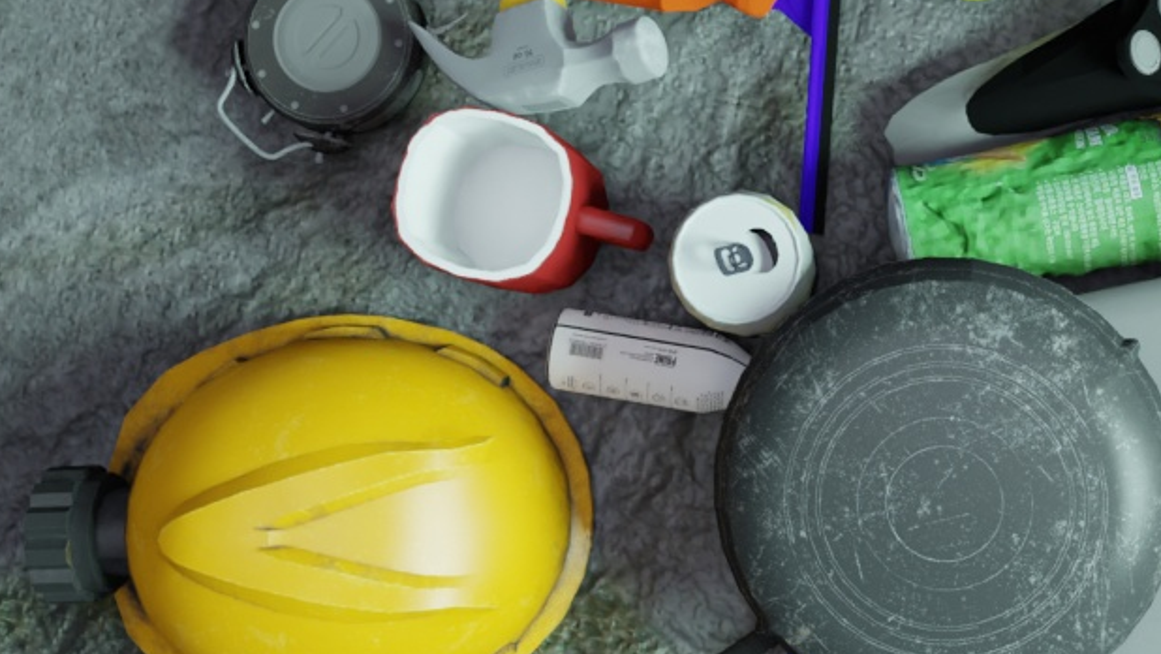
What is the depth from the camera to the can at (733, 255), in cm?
81.0
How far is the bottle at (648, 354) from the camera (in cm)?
85.3
